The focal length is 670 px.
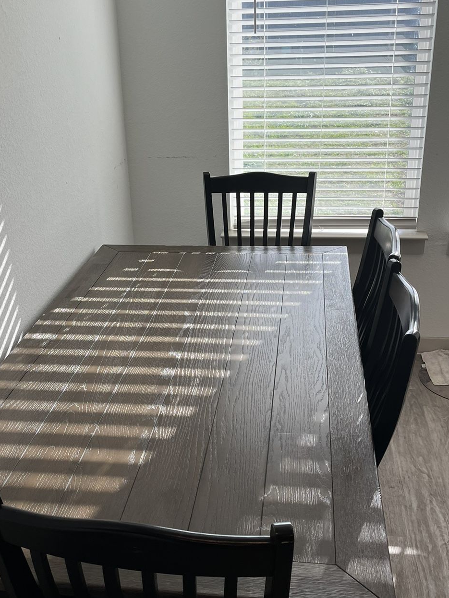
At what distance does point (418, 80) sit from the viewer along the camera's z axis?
2.98m

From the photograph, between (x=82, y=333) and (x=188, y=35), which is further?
(x=188, y=35)

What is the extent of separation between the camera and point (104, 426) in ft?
4.82

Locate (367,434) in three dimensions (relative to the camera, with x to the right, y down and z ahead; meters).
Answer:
(0.30, 0.28, 1.41)

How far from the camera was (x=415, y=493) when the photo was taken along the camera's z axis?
7.67ft

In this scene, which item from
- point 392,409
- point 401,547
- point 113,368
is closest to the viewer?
point 392,409

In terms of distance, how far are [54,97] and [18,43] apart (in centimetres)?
31

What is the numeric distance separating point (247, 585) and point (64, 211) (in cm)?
160

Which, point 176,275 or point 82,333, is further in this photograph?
point 176,275

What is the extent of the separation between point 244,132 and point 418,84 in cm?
80

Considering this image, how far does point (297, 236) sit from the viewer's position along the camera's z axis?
3201mm

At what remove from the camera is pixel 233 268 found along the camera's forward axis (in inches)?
94.2

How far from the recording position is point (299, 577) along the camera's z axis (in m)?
1.06

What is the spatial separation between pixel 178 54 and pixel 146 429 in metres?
2.09

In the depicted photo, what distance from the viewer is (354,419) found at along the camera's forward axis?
4.81 ft

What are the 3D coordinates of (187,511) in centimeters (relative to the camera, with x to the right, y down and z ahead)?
(-7, 38, 120)

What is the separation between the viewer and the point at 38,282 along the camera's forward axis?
6.85 feet

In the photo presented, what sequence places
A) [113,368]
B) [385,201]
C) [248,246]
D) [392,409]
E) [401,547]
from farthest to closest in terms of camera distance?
[385,201]
[248,246]
[401,547]
[113,368]
[392,409]

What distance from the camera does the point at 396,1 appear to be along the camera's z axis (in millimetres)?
2875

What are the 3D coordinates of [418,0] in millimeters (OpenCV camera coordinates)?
(821, -1267, 2867)

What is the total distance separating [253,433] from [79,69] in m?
1.69

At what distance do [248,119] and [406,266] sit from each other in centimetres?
101

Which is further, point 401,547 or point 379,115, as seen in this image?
point 379,115
